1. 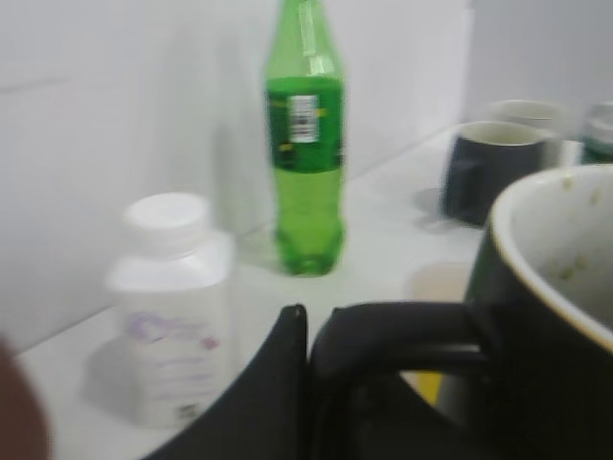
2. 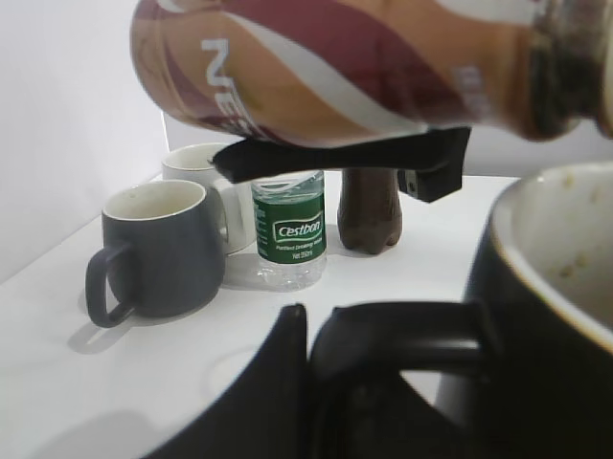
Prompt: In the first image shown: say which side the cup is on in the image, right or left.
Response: Right.

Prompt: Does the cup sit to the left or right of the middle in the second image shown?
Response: Left.

